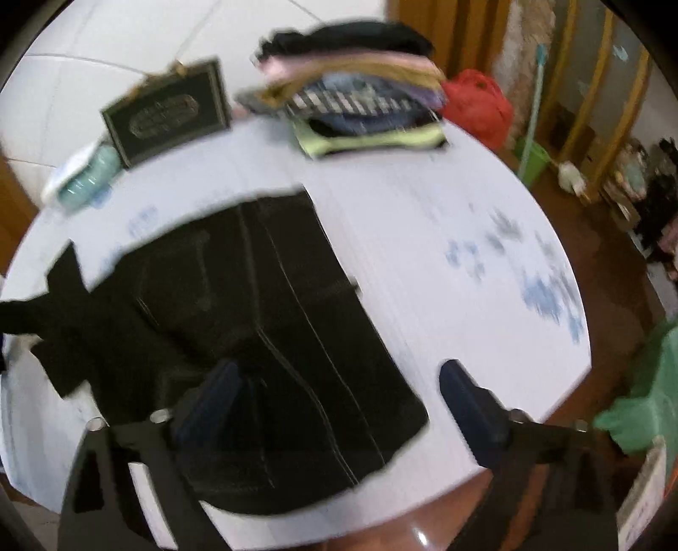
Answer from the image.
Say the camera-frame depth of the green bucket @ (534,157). 0.891 meters
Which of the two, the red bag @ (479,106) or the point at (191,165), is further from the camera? the red bag @ (479,106)
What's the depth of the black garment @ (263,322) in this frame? 0.231 meters
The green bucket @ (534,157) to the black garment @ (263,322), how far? 1.403 meters
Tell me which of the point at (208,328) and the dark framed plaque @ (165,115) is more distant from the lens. the dark framed plaque @ (165,115)
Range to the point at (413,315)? 0.255 meters
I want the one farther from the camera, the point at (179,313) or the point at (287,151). the point at (287,151)
